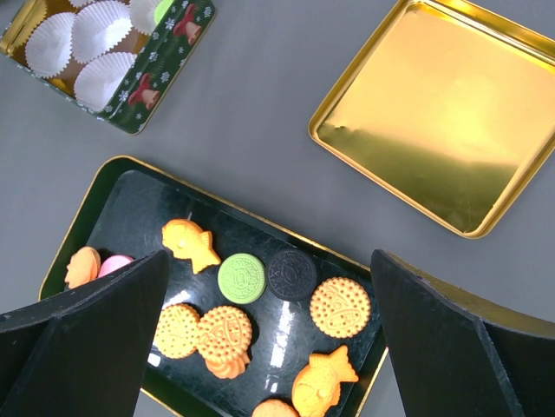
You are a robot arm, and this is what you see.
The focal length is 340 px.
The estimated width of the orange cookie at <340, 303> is 2 in.
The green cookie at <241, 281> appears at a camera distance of 12 in.
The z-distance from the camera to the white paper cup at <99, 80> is 14 in.
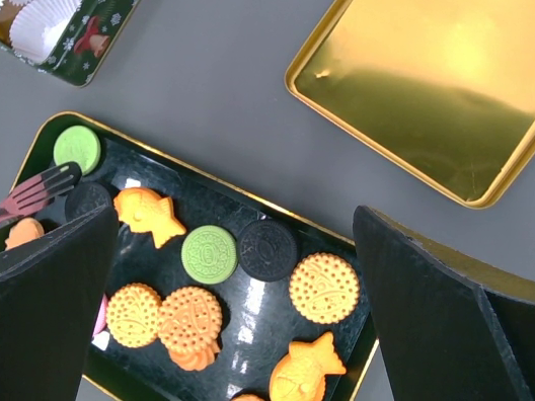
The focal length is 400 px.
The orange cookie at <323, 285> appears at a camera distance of 11 in.
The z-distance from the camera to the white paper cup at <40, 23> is 14 in.
